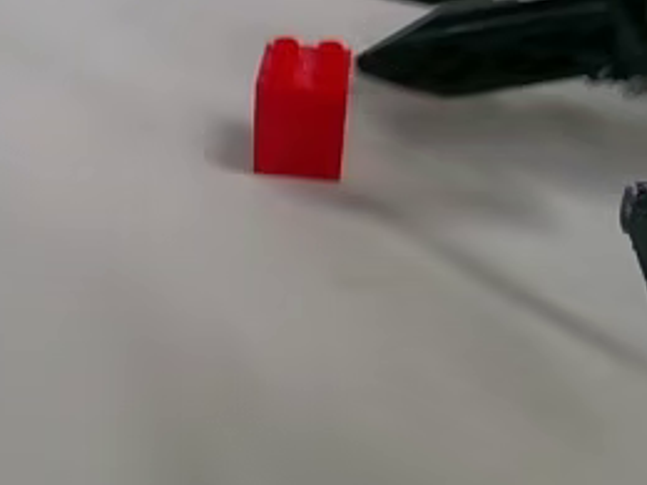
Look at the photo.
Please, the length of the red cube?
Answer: approximately 4.6 centimeters
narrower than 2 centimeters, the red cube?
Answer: nope
